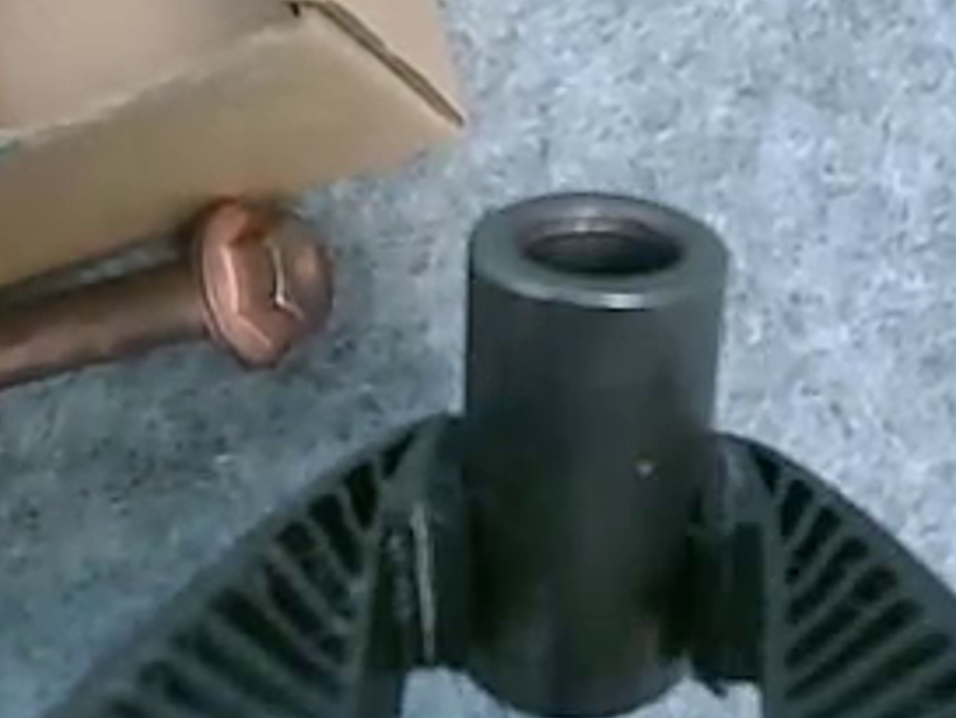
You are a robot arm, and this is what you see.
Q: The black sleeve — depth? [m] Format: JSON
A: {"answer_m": 0.113}
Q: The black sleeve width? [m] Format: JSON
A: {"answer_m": 0.018}
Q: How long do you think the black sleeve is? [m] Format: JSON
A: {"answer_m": 0.040}
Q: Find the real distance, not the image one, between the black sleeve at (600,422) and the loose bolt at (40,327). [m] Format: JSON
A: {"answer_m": 0.110}
